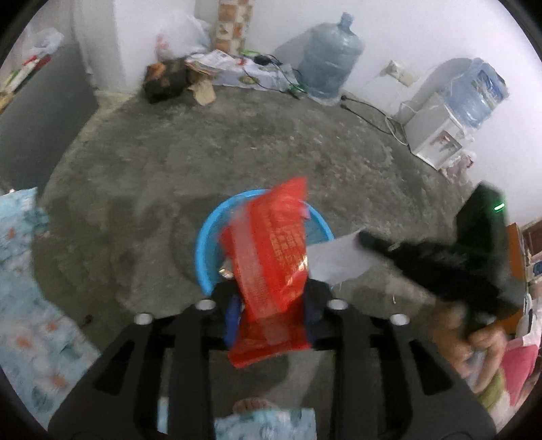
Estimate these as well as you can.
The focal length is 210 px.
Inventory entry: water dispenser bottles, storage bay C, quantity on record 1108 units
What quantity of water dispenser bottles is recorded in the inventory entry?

1108 units

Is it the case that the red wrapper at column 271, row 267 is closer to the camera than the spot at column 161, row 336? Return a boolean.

false

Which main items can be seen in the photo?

Red packet, blue round container, black gripper, large water bottles, patterned fabric, grey floor

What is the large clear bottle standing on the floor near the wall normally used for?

Holding drinking water

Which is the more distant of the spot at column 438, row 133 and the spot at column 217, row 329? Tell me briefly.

It's the spot at column 438, row 133.

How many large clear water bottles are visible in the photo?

Two

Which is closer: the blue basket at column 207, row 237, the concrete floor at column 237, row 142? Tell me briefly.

The blue basket is closer.

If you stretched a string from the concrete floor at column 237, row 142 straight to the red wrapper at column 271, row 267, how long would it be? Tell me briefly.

Best guess: 67.4 centimeters.

